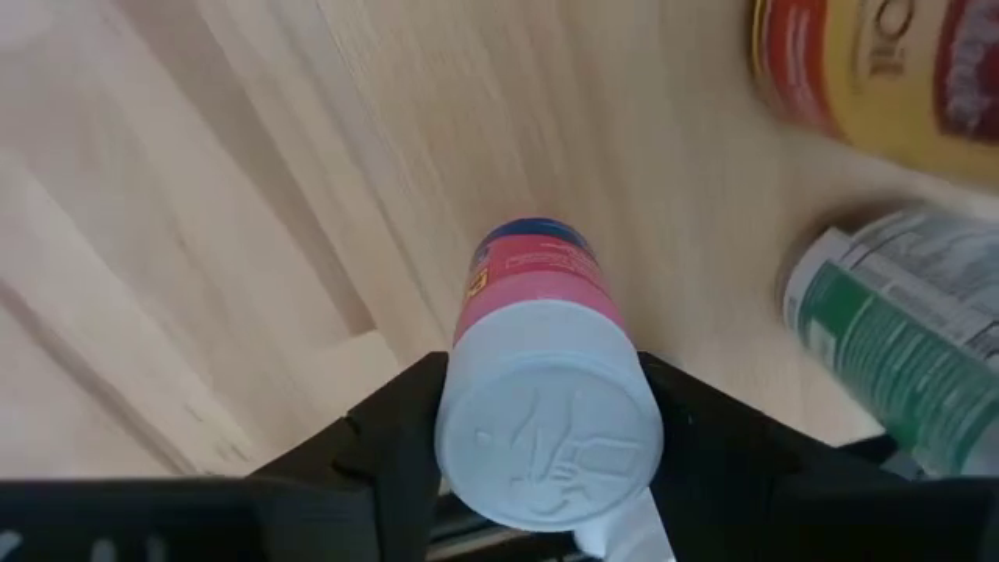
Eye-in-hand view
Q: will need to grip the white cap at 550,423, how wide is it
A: roughly 3.5 cm
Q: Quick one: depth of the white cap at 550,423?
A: Close to 8.2 cm.
